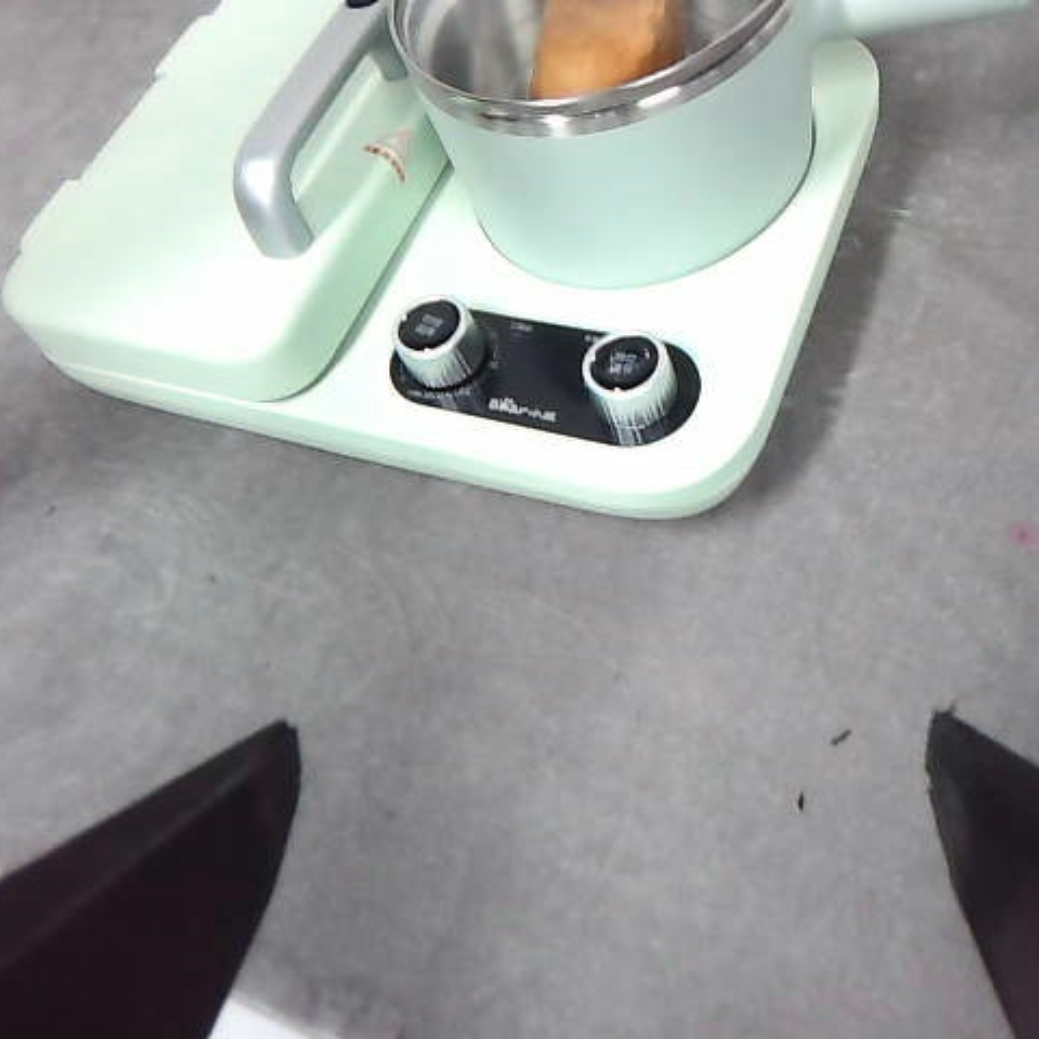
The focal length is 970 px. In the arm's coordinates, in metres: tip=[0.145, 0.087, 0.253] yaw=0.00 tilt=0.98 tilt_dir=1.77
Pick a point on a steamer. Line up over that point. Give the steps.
Steamer: at (617, 152)
Spot straight below the gripper: (816, 1002)
Offset right in the image ~ -0.028 m
Offset up in the image ~ 0.256 m
Image right, in the arm's axes = (cos(yaw), sin(yaw)) = (cos(0.00), sin(0.00)) = (1.000, 0.000)
Image up, in the arm's axes = (-sin(yaw), cos(yaw)) = (0.000, 1.000)
Move = offset right * image right + offset up * image up = -0.028 * (1.000, 0.000) + 0.256 * (0.000, 1.000) = (-0.028, 0.256) m
Target = tip + move = (0.145, 0.087) + (-0.028, 0.256) = (0.117, 0.343) m
Length of the move = sqrt((-0.028)**2 + 0.256**2) = 0.258 m
Already lined up (within 0.02 m)? 0.258 >= 0.02, so no
